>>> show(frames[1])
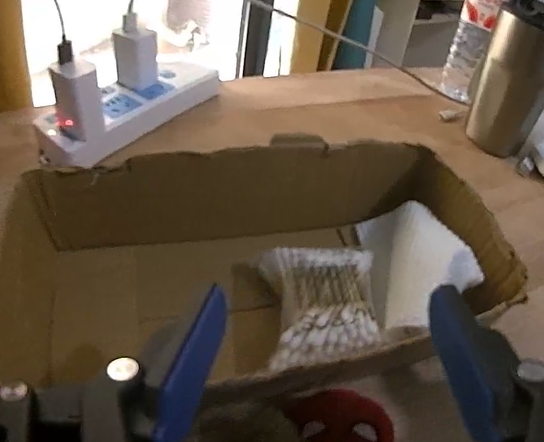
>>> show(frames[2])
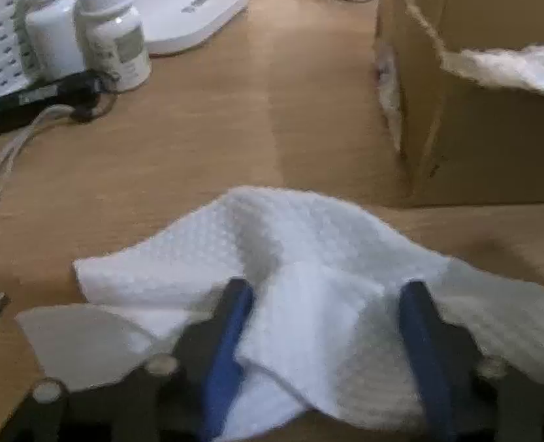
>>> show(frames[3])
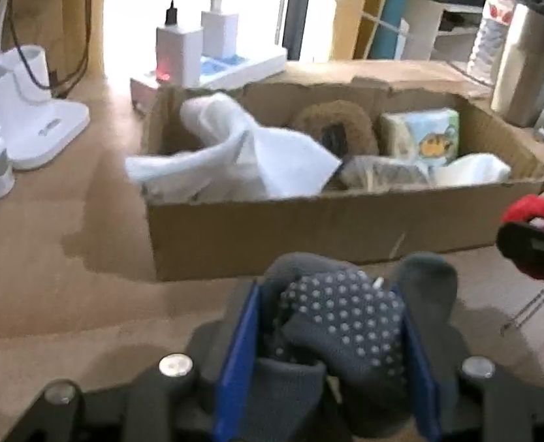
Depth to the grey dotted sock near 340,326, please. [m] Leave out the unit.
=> 0.101
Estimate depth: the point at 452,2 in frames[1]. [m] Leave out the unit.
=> 1.298
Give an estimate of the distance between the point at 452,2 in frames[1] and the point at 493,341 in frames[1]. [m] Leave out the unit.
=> 1.644
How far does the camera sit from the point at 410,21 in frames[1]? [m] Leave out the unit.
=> 1.078
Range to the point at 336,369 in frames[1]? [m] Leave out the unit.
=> 0.160
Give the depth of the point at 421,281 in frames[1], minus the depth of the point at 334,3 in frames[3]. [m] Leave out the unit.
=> -0.747
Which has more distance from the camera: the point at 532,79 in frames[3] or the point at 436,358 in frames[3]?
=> point at 532,79 in frames[3]
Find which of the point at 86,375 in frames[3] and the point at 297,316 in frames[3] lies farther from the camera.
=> point at 86,375 in frames[3]
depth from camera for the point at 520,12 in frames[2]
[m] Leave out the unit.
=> 0.175
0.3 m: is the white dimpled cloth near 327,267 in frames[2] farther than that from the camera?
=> no
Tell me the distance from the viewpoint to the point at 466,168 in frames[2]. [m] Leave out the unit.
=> 0.124
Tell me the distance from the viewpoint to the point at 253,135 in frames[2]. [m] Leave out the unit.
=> 0.180
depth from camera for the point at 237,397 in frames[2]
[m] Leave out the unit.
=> 0.100
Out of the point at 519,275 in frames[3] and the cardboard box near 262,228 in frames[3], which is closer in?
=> cardboard box near 262,228 in frames[3]
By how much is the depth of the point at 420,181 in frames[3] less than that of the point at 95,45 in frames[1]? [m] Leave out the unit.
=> 1.548
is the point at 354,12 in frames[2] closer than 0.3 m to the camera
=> yes
